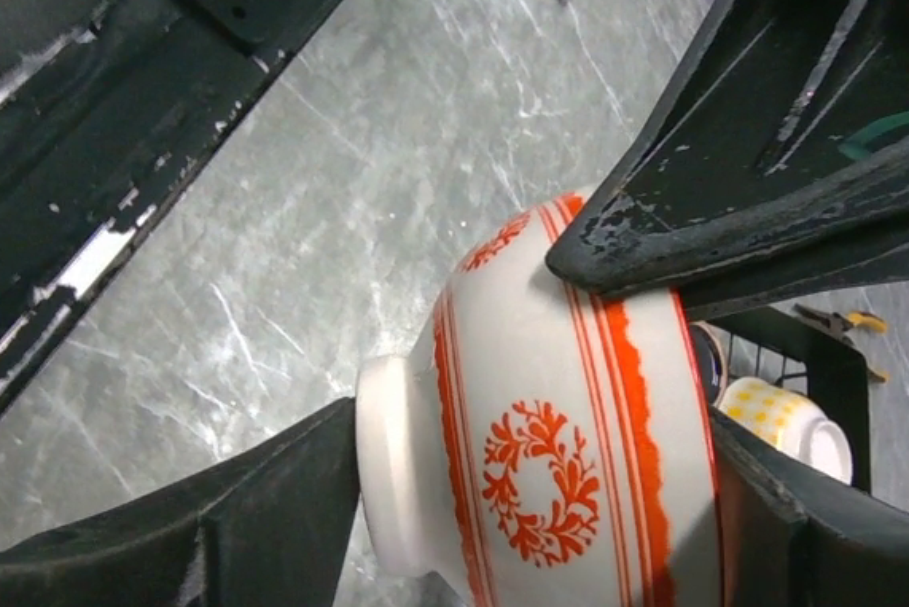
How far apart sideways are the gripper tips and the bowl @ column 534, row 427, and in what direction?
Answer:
Right 0.3 centimeters.
